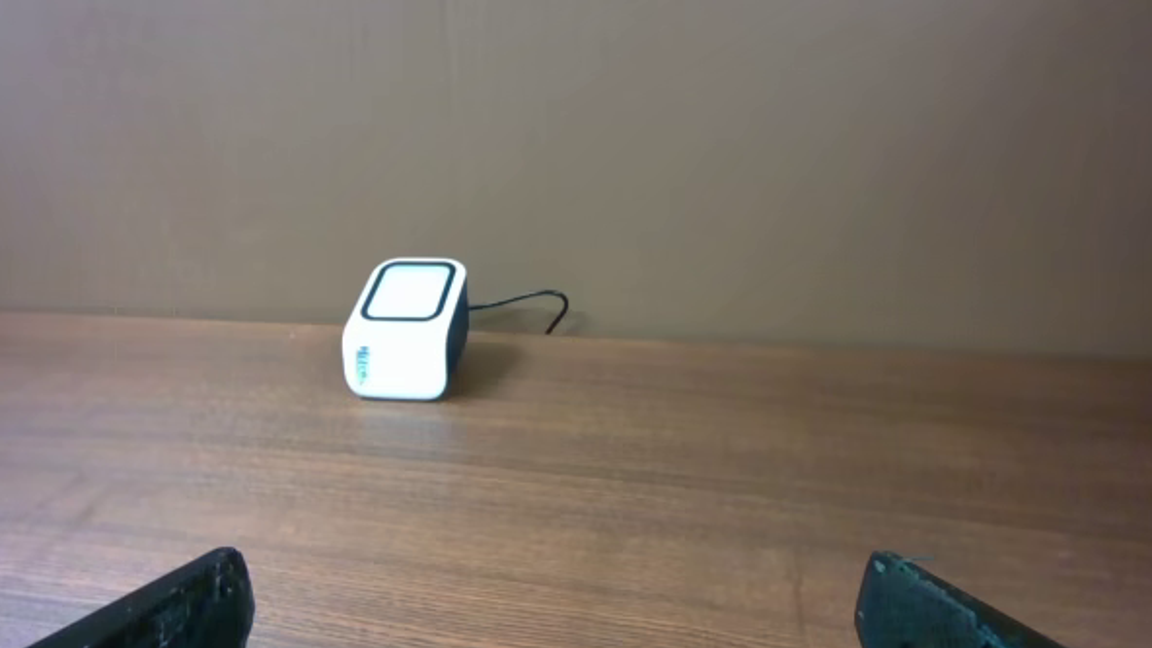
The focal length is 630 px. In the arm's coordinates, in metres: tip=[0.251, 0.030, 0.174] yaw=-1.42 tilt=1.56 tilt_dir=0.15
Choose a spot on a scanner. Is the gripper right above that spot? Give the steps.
Scanner: at (411, 325)
Going straight down, the gripper lands: below the image
Offset right in the image ≈ -0.123 m
Offset up in the image ≈ 0.401 m
Image right, in the arm's axes = (cos(yaw), sin(yaw)) = (cos(-1.42), sin(-1.42)) = (0.150, -0.989)
Image up, in the arm's axes = (-sin(yaw), cos(yaw)) = (0.989, 0.150)
Move = offset right * image right + offset up * image up = -0.123 * (0.150, -0.989) + 0.401 * (0.989, 0.150) = (0.378, 0.182) m
New position = tip + move = (0.251, 0.030) + (0.378, 0.182) = (0.629, 0.212) m
Distance to move = sqrt(0.378^2 + 0.182^2) = 0.420 m
Lined up (within 0.02 m)? 0.420 >= 0.02, so no
